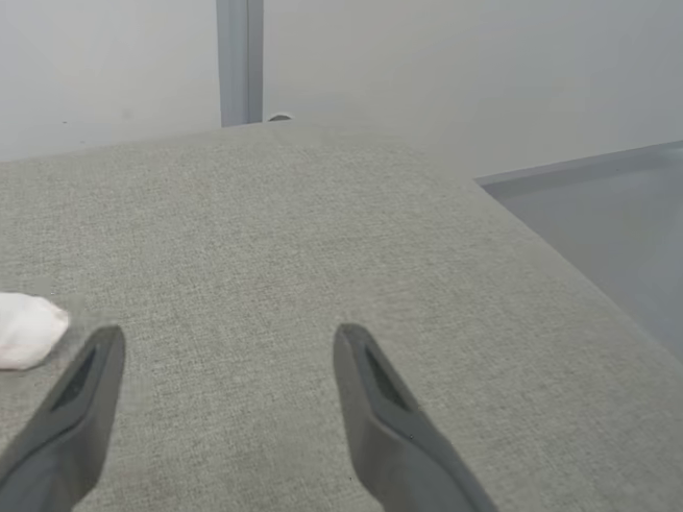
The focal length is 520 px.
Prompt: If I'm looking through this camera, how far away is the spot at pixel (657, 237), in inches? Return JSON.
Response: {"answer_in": 38.0}

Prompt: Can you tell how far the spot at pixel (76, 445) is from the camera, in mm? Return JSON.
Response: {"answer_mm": 71}

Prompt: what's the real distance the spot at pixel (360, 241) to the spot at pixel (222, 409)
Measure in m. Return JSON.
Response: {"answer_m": 0.131}

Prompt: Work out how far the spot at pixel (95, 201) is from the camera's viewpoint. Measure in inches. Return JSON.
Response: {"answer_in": 11.3}

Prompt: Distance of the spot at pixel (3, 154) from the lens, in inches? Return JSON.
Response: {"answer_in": 17.7}

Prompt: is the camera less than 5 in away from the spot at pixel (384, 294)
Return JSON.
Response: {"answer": false}

